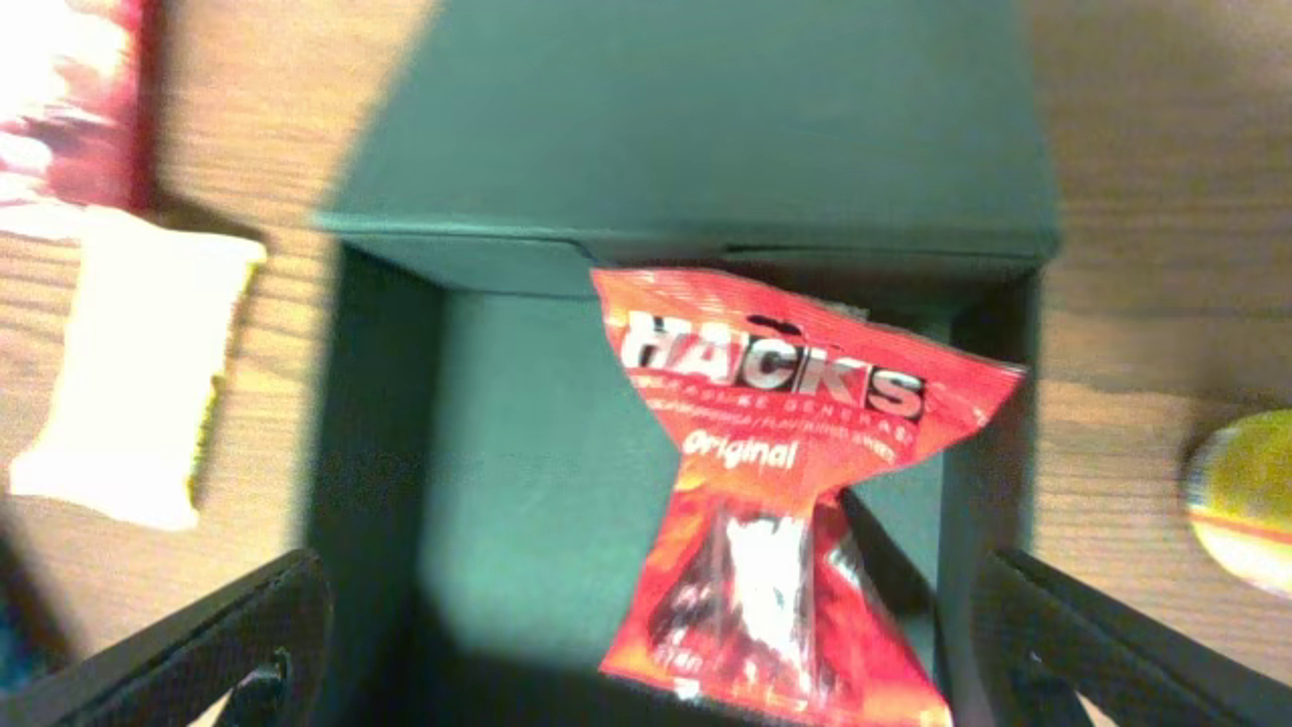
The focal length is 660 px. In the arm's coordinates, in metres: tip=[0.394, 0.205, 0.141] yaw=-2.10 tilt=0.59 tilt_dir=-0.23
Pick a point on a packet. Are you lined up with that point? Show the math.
Packet: at (804, 400)
Going straight down, the gripper lands at: (708, 521)
Gap right in the picture: about 0.028 m
Gap up in the picture: about 0.035 m
Picture right, in the arm's axes = (cos(yaw), sin(yaw)) = (cos(-2.10), sin(-2.10)) = (-0.505, -0.863)
Picture up, in the arm's axes = (-sin(yaw), cos(yaw)) = (0.863, -0.505)
Move = gap right * picture right + gap up * picture up = 0.028 * (-0.505, -0.863) + 0.035 * (0.863, -0.505) = (0.016, -0.042) m
Target = tip + move = (0.394, 0.205) + (0.016, -0.042) = (0.410, 0.163) m
Distance to move = sqrt(0.016^2 + (-0.042)^2) = 0.045 m
Lined up (within 0.02 m)? 0.045 >= 0.02, so no
